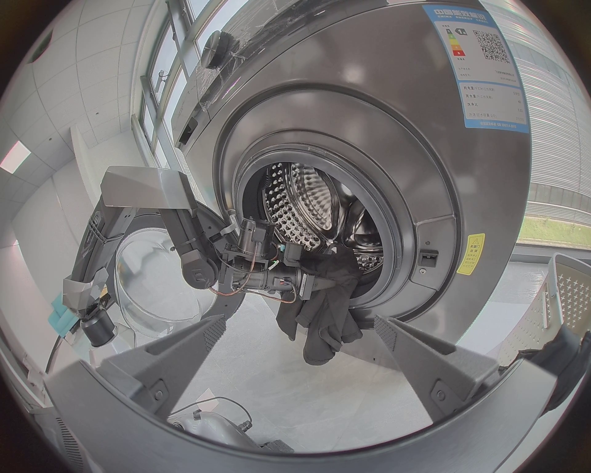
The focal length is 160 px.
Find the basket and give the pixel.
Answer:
(569, 296)

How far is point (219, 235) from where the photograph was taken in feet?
1.168

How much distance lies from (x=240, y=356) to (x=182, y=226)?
0.641 metres

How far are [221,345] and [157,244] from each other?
59.7 cm

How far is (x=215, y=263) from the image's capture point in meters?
0.226

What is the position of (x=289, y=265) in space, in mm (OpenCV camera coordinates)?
(-12, 51, 270)

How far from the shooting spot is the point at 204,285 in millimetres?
223

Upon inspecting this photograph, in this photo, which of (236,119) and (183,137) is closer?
(236,119)

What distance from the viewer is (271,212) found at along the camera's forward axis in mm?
448

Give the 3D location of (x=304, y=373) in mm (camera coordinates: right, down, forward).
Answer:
(30, 472, 441)

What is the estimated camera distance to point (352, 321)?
11.57 inches

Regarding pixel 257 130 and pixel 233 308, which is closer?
pixel 257 130

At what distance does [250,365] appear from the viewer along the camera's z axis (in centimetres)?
51.2

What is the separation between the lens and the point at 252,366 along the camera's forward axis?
0.507m

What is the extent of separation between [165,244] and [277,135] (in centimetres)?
34.3

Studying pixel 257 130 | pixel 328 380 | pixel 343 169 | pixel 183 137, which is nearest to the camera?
pixel 343 169

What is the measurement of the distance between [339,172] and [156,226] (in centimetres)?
39.4

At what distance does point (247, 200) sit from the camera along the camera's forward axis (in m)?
0.314
